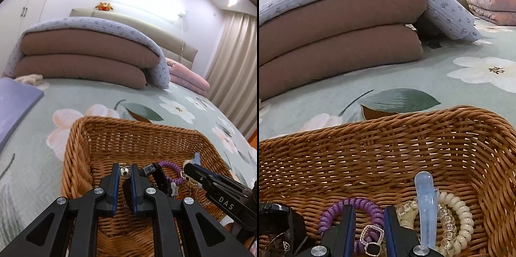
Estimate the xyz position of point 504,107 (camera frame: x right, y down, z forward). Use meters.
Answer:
(0.170, -0.036, 0.266)

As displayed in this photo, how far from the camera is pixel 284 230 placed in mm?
133

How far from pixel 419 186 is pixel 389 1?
0.471 m

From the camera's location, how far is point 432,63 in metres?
0.455

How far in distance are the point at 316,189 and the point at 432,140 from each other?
0.122m

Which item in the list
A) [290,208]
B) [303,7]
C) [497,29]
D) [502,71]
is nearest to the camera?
[290,208]

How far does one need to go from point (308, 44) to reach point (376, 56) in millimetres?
181

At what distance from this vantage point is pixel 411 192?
0.560ft

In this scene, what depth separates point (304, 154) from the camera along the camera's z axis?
7.29 inches

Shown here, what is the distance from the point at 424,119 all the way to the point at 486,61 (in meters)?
0.359

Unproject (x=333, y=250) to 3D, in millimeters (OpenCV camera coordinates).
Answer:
(-21, 49, 70)

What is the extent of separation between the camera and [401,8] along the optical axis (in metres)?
0.452

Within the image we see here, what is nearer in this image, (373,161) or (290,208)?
(290,208)

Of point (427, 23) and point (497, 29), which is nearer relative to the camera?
point (427, 23)

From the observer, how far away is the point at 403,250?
0.246ft

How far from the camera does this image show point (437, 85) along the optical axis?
359mm

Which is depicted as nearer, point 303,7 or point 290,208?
point 290,208

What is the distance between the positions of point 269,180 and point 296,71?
0.383 m

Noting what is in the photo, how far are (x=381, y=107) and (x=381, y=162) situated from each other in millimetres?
162

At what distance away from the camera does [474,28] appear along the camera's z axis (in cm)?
50.7

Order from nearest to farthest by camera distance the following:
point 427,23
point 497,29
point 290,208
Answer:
point 290,208 < point 427,23 < point 497,29

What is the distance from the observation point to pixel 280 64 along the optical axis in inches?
19.39

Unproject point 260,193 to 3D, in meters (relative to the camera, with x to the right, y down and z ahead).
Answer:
(-0.148, 0.072, 0.199)
